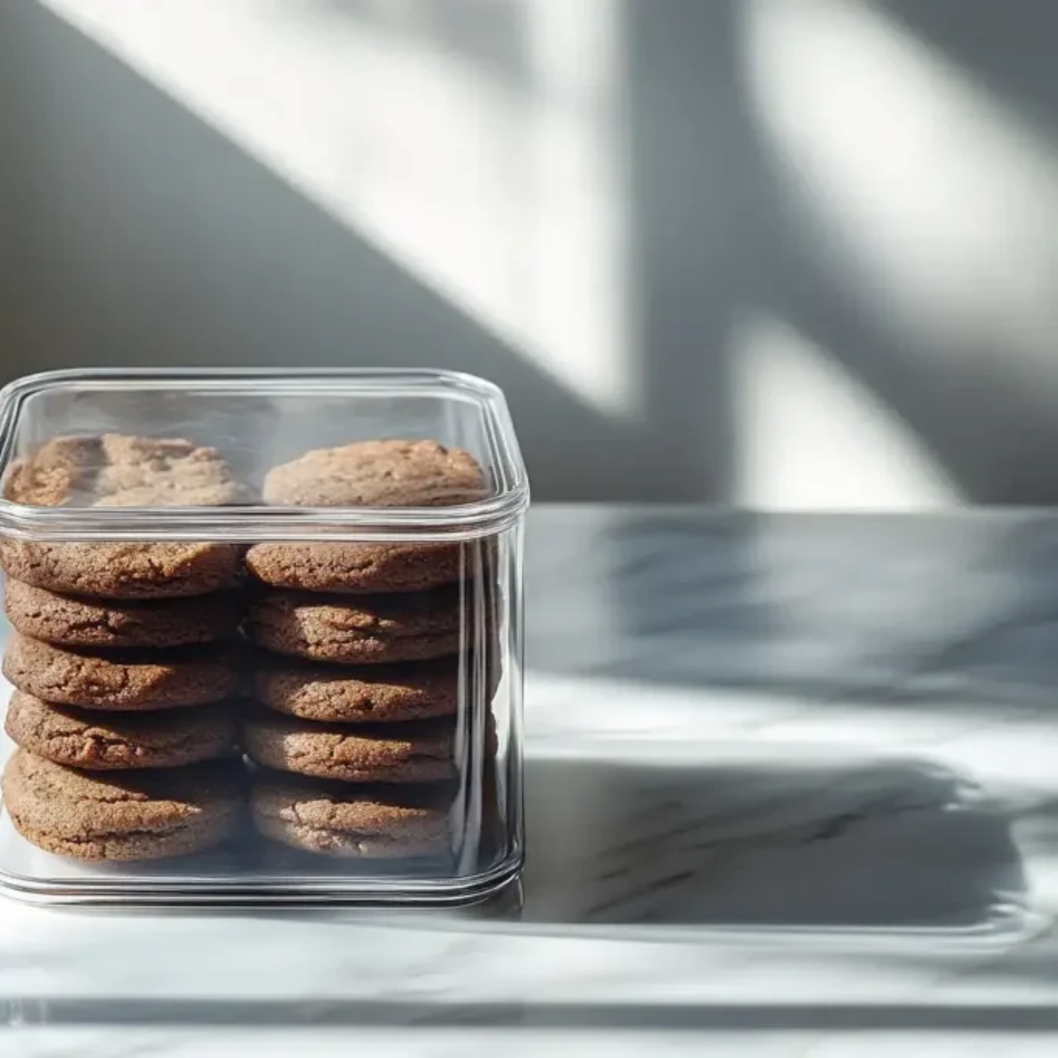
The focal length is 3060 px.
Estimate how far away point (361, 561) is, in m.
0.840
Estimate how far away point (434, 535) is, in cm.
84.2
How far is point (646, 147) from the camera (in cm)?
138.9
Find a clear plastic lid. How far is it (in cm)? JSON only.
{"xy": [251, 446], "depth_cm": 92.7}
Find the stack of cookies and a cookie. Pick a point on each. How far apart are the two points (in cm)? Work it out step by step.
Stack of cookies: at (121, 660), depth ≈ 84.5 cm
Cookie: at (121, 809), depth ≈ 85.6 cm
Offset across the image ≈ 4.2 cm
Depth offset = 85.6 − 84.5 = 1.1 cm
Straight-line distance = √(offset across the image² + depth offset²) = √(4.2² + 1.1²) = 4.3 cm
